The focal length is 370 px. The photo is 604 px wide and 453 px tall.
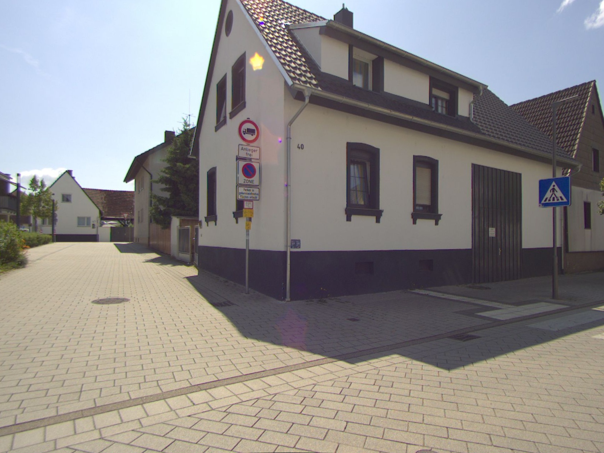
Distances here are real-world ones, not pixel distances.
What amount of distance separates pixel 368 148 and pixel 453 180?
13.0 feet

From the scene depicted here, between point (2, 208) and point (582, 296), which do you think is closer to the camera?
point (582, 296)

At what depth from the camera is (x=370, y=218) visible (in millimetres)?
10128

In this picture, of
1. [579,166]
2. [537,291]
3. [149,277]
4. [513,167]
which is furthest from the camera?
[579,166]

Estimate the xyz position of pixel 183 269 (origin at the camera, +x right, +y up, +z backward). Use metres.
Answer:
(-4.53, -1.57, -14.00)

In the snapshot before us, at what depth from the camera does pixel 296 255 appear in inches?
342

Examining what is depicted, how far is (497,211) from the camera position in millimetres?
13981

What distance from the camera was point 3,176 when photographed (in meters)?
30.7

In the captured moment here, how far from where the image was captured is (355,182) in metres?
10.4

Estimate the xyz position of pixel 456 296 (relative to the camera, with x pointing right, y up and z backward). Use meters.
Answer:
(3.96, -1.74, -9.66)

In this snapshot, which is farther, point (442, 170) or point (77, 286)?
point (442, 170)

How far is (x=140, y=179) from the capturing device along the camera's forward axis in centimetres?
3345

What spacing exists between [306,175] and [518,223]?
1030cm

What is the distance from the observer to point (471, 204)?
42.5ft

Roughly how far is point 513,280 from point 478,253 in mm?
1697

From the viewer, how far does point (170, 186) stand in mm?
20496

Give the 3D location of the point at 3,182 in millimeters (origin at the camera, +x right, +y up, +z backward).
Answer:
(-25693, 3621, -31305)

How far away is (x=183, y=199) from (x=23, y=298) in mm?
11358

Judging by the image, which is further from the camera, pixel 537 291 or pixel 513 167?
pixel 513 167

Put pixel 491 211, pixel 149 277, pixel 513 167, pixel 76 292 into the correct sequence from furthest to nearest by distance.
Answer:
pixel 513 167 → pixel 491 211 → pixel 149 277 → pixel 76 292

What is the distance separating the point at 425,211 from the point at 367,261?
2939 mm

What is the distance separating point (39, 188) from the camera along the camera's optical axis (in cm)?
3537

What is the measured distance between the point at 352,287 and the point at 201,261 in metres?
7.12
